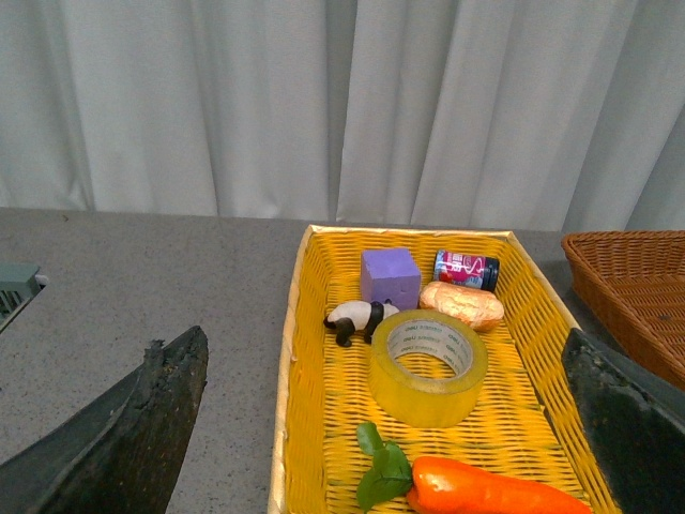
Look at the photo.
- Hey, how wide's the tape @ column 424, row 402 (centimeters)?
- I'd say 10.7cm.
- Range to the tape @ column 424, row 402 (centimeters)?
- I'd say 37.1cm.
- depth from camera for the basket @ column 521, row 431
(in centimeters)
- Roughly 39.3cm from the viewpoint.
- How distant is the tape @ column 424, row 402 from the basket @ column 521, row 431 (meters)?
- They're about 0.103m apart.
